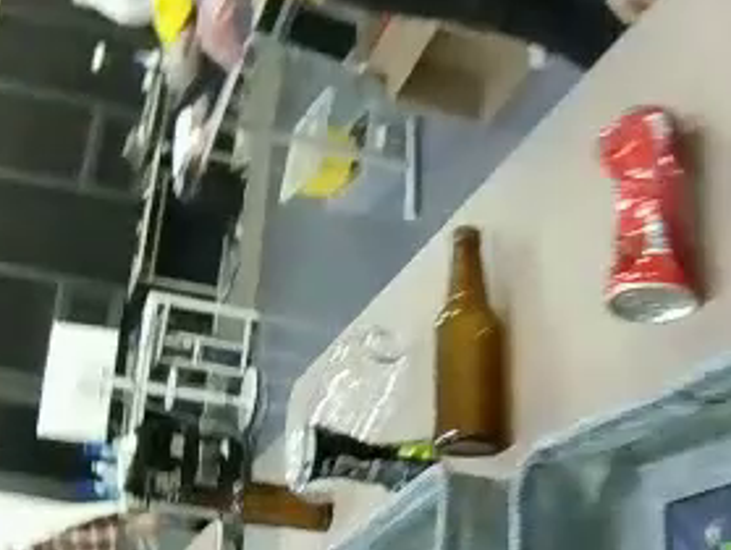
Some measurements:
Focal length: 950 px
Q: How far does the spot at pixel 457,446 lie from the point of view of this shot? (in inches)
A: ~29 in
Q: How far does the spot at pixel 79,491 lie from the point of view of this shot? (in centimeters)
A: ~540 cm
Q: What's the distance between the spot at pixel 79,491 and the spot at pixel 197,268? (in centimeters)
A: ~154 cm
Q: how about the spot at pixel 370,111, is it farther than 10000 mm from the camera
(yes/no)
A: no
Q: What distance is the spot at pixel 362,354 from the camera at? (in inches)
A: ~43 in
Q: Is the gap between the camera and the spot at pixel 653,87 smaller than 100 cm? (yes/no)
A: yes
